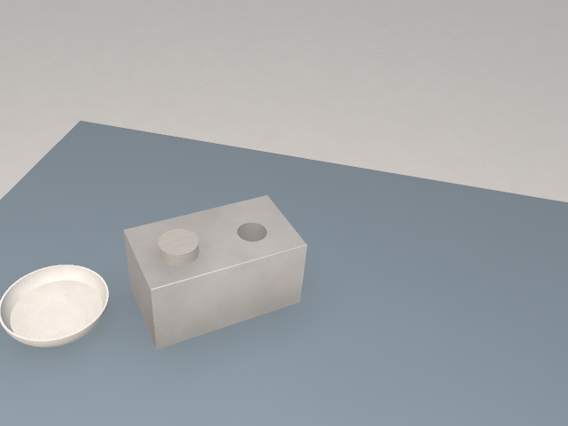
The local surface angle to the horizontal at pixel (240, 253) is 0 deg.
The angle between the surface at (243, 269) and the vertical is 0 deg.
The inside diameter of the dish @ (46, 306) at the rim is 0.06 m.
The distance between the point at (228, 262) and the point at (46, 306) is 0.13 m.
